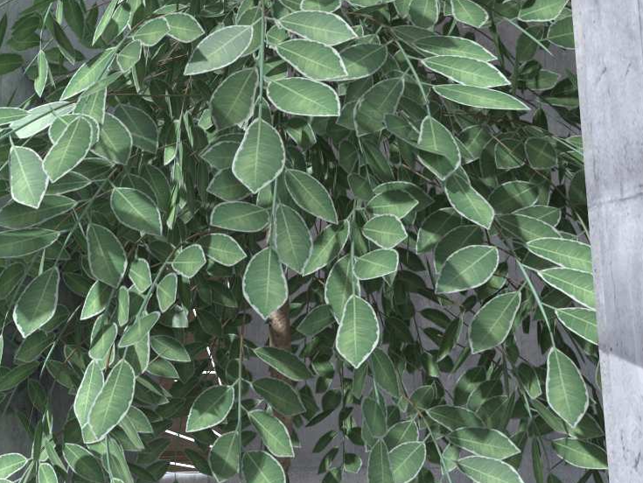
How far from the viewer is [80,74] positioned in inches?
29.6

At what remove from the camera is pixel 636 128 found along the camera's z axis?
1.98ft

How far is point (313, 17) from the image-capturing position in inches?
25.5

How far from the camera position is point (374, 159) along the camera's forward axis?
0.81 meters

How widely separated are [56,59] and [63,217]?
0.24m

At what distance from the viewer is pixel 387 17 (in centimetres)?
99

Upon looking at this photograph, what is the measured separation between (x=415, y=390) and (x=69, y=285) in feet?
1.66

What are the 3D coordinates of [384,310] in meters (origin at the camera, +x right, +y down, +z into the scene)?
(0.11, 0.12, 1.30)

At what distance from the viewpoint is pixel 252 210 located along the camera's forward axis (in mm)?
623

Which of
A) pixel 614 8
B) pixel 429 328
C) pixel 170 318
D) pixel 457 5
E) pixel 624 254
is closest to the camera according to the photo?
pixel 624 254

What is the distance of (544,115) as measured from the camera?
3.14 ft

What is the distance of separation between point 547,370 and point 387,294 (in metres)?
0.64

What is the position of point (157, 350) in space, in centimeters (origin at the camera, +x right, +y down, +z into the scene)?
(-22, 15, 102)

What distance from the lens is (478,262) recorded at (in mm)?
661

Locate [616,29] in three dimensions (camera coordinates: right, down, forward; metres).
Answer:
(0.23, -0.16, 0.63)

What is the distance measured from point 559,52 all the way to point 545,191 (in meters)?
3.68

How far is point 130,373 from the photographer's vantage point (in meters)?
0.58

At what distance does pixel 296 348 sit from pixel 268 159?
75cm

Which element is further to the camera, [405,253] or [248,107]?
[405,253]

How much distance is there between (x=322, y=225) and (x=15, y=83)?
3.45m

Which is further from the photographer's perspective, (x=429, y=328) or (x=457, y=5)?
(x=429, y=328)

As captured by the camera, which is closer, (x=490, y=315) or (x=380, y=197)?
(x=490, y=315)

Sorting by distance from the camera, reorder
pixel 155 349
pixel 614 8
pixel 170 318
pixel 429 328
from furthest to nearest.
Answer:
pixel 429 328 → pixel 170 318 → pixel 155 349 → pixel 614 8
